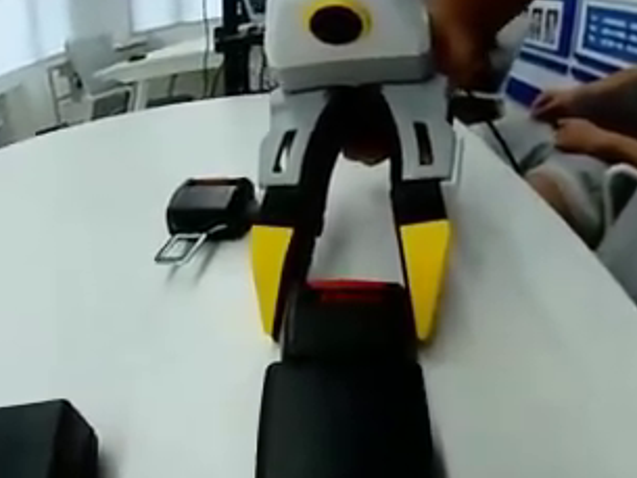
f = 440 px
3D dist the point at column 218, row 103 to the point at column 17, row 360 ... 505 mm
camera depth of the point at column 17, row 360 ... 178 mm
the point at column 193, row 393 ↔ the point at column 523, row 355 distance ... 138 mm
